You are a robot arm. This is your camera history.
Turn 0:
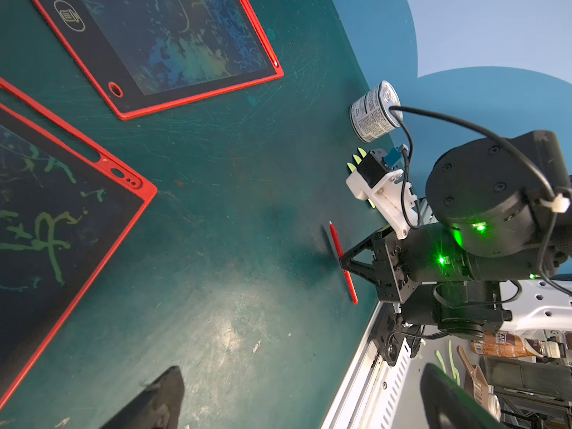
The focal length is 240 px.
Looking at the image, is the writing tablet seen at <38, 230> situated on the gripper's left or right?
left

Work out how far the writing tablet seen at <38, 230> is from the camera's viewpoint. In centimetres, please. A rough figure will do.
15 centimeters

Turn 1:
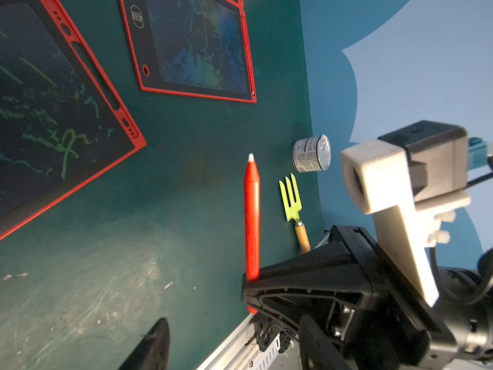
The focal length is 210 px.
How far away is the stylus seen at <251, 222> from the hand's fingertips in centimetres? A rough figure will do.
5 centimeters

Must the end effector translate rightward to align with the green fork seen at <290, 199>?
yep

